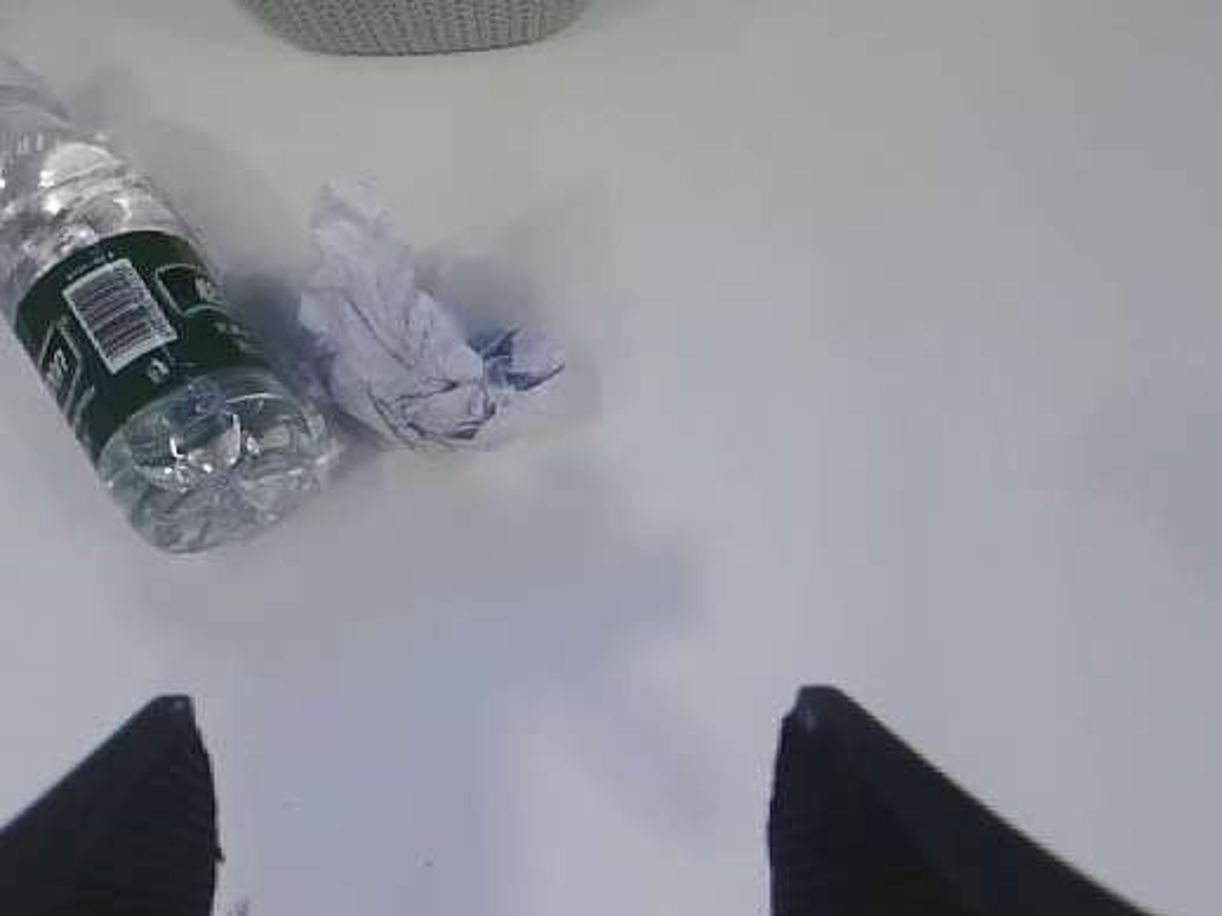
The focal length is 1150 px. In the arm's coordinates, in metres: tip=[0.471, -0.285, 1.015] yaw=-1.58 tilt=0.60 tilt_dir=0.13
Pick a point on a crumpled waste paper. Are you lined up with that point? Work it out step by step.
Crumpled waste paper: at (417, 337)
Where the gripper would land if it went straight down: (542, 696)
Gap right in the image ≈ -0.031 m
Gap up in the image ≈ 0.097 m
Image right, in the arm's axes = (cos(yaw), sin(yaw)) = (cos(-1.58), sin(-1.58)) = (-0.009, -1.000)
Image up, in the arm's axes = (-sin(yaw), cos(yaw)) = (1.000, -0.009)
Move = gap right · image right + gap up · image up = -0.031 · (-0.009, -1.000) + 0.097 · (1.000, -0.009) = (0.097, 0.030) m
Target = tip + move = (0.471, -0.285) + (0.097, 0.030) = (0.568, -0.255) m
Distance to move = √(0.097² + 0.030²) = 0.102 m
Lined up (within 0.02 m)? 0.102 ≥ 0.02, so no
